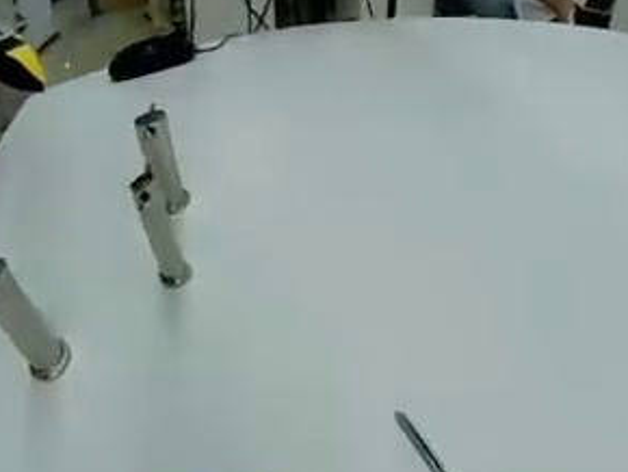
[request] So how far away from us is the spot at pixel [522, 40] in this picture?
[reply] ~58.7 centimetres
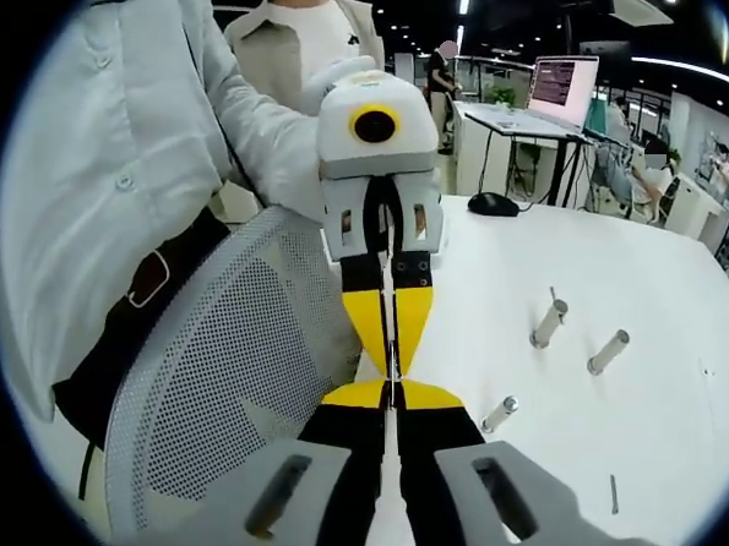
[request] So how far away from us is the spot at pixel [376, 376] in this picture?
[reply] ~25.5 centimetres
